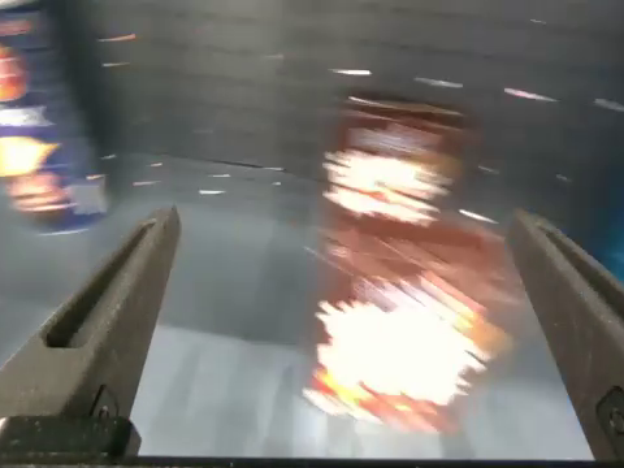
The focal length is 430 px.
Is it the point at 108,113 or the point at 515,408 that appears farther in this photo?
the point at 108,113

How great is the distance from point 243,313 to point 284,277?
0.059m

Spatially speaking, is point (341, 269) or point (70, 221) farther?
point (70, 221)

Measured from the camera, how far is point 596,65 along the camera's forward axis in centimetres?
33.9

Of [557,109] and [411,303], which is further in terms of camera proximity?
[557,109]

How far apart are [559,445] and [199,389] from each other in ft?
0.887

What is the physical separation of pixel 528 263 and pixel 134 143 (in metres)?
0.406

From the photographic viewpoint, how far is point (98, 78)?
15.19 inches

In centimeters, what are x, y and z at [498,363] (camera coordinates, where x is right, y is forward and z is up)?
(15.9, 35.8, -11.1)

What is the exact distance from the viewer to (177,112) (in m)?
0.399

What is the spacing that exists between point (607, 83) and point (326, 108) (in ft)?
0.776

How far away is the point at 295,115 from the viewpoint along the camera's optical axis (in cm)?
38.9

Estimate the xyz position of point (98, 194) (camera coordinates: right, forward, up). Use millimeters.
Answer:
(-218, 430, 40)

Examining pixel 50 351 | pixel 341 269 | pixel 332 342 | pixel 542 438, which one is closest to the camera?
pixel 50 351

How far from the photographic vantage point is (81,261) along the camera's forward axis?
1.333 ft

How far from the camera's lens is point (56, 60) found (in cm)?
35.3

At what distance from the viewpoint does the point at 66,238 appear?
43.0cm

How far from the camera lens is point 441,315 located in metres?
0.224

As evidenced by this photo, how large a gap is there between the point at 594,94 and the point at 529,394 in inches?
10.14

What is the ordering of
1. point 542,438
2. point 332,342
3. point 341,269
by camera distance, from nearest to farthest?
point 341,269 < point 332,342 < point 542,438

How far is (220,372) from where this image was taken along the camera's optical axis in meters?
0.331

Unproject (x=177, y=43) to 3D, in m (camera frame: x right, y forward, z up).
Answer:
(-0.115, 0.359, 0.162)

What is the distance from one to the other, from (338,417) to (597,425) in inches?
9.87
